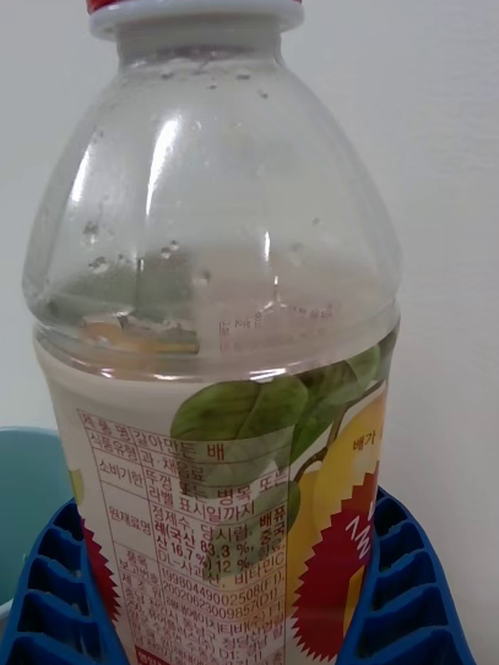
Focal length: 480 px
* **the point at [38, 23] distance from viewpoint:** 12.2 inches
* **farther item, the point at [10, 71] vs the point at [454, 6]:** the point at [10, 71]
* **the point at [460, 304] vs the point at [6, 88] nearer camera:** the point at [460, 304]
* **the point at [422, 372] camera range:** 10.2 inches
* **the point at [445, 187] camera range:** 9.0 inches
